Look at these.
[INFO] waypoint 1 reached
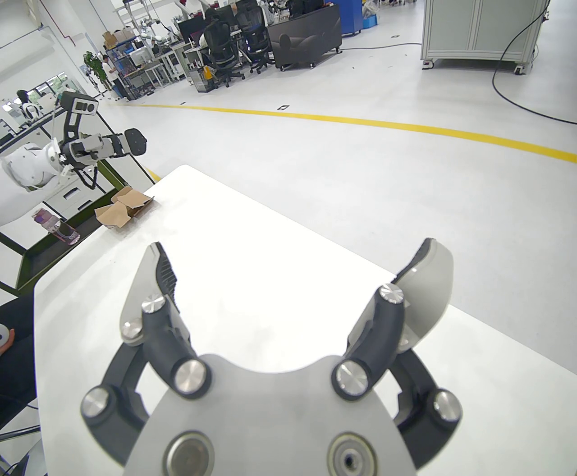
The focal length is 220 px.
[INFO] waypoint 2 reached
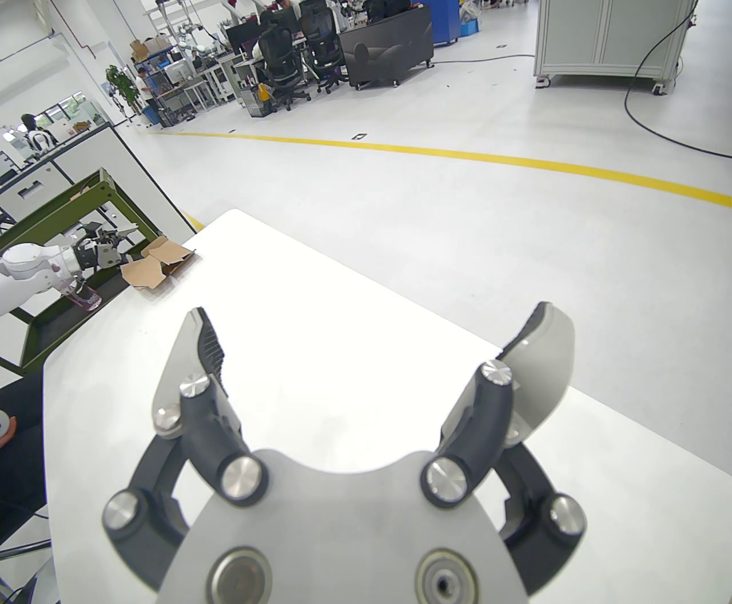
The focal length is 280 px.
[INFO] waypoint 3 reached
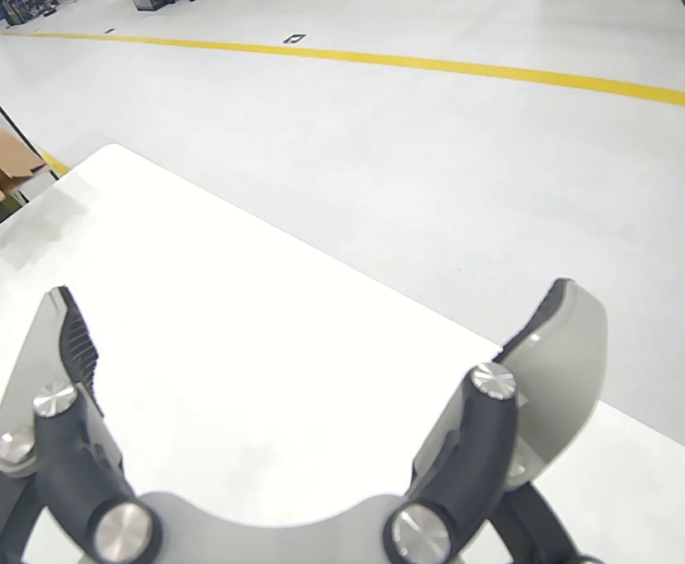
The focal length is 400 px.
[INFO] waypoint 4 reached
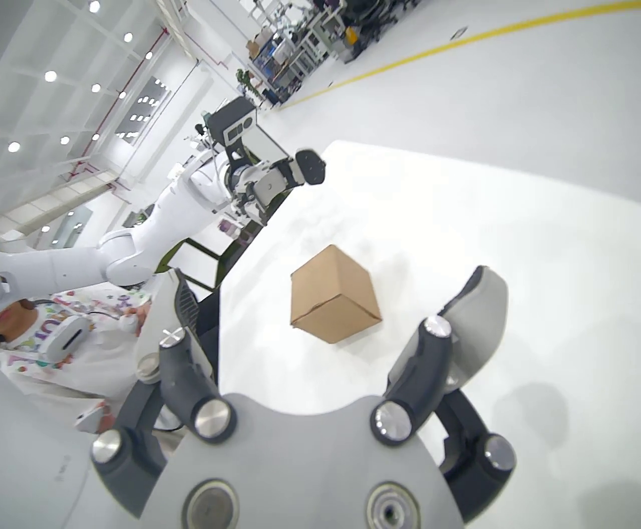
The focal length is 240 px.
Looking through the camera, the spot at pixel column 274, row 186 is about 38 cm away.
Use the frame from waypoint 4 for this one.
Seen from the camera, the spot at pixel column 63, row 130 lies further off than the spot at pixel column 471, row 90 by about 274 cm.
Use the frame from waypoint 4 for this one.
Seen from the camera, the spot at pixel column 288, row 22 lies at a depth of 313 cm.
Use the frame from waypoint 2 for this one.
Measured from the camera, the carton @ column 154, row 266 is 59 cm away.
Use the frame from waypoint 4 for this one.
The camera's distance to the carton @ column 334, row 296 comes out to 26 cm.
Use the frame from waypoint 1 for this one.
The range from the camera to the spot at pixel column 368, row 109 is 197 cm.
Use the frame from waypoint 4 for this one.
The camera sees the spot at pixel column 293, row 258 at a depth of 52 cm.
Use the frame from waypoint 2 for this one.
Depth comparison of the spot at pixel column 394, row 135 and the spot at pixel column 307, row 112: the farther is the spot at pixel column 307, row 112.
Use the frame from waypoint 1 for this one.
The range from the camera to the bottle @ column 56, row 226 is 80 cm.
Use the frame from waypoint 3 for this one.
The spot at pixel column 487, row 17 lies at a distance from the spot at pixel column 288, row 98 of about 119 cm.
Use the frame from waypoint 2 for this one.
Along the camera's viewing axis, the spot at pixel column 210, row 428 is 7 cm out.
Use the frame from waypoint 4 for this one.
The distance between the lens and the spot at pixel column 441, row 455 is 18 cm.
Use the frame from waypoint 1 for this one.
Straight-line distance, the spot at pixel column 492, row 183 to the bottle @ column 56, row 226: 209 cm.
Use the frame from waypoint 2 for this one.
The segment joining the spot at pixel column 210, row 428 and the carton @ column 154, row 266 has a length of 68 cm.
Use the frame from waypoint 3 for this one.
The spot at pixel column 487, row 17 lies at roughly 207 cm from the camera.
